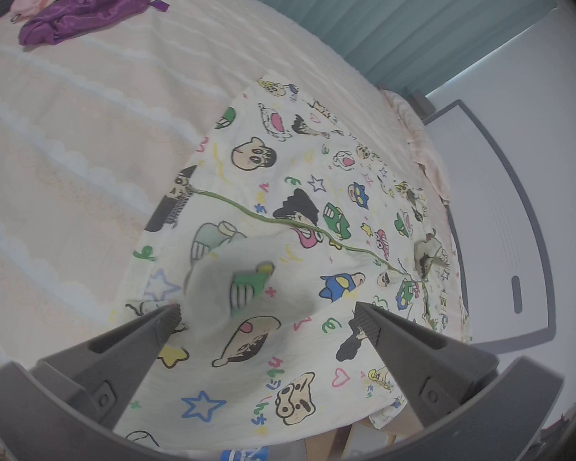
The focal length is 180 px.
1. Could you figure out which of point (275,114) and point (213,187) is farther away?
point (275,114)
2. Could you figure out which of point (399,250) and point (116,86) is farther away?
point (399,250)
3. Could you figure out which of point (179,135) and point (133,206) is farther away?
point (179,135)
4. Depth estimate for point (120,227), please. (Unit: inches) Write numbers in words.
four inches
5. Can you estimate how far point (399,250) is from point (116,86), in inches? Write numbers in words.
eighteen inches
